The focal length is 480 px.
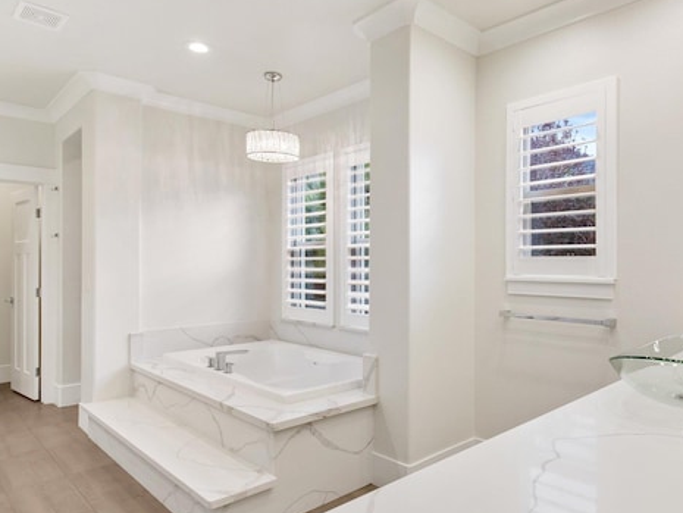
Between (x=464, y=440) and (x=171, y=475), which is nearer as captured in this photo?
(x=171, y=475)

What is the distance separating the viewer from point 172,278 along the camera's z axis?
424 centimetres

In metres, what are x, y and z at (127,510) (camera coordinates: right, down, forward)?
(-1.10, 1.32, 2.55)

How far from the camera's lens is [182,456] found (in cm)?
266

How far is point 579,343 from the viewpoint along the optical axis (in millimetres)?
2473

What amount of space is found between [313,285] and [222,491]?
2.26m

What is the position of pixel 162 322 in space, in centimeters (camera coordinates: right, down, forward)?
(-150, 56, 417)

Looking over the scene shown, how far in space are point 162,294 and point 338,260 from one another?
1522 mm

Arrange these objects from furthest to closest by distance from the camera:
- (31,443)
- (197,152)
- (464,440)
1. (197,152)
2. (31,443)
3. (464,440)

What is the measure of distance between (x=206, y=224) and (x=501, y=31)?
293cm

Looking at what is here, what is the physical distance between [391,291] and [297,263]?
196cm

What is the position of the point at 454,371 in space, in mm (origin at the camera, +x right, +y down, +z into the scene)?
(686, 692, 2843)

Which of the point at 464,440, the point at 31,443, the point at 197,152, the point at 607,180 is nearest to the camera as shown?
the point at 607,180

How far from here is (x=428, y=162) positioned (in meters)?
2.68

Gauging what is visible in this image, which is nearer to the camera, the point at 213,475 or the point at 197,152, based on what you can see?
the point at 213,475

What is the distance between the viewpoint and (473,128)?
9.74ft

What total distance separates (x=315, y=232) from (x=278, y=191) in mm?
752

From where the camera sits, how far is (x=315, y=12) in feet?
9.03

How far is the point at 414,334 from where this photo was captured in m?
2.62

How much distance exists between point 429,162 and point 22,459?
3.22 m

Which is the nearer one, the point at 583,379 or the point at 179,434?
the point at 583,379

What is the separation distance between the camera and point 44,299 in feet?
14.9

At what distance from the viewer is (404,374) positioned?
2.62 m
